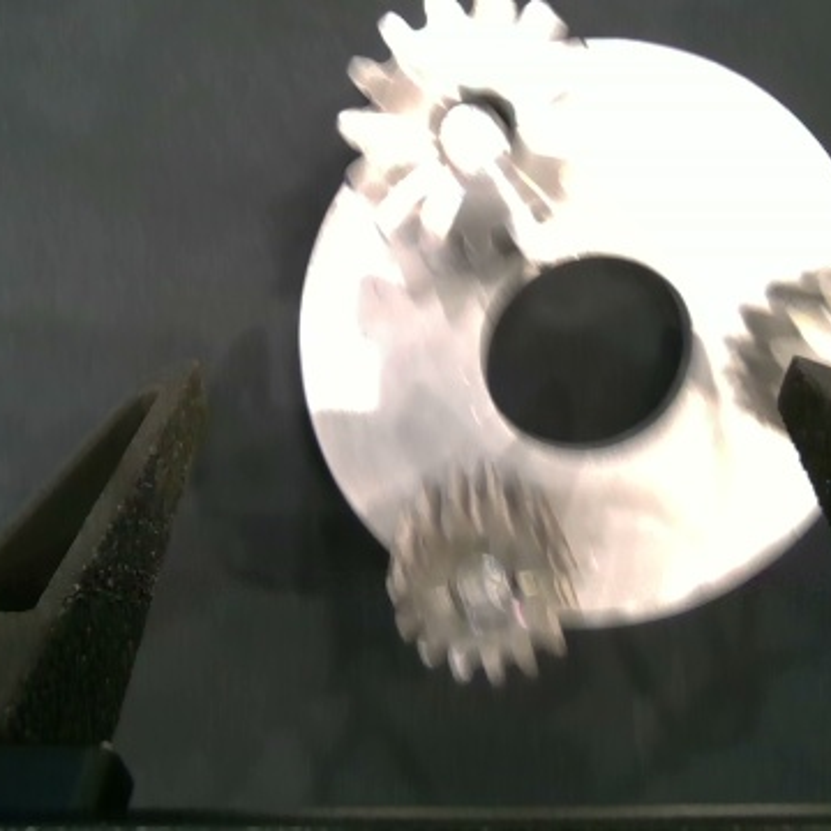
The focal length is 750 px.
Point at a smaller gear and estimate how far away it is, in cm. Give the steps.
Location: (483, 557)
Edges: (480, 467), (480, 665)
Size in the image = 665 - 467 = 198 px
Physical size: about 4.7 cm
Depth = focal length * physical size / size in the image = 750 * 4.7 / 198 = 17.8 cm
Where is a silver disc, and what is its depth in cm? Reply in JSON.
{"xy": [707, 192], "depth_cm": 16.8}
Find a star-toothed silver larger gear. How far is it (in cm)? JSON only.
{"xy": [455, 135], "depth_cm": 13.6}
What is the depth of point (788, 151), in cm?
16.4
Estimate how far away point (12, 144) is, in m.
0.178
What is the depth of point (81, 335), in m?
0.188
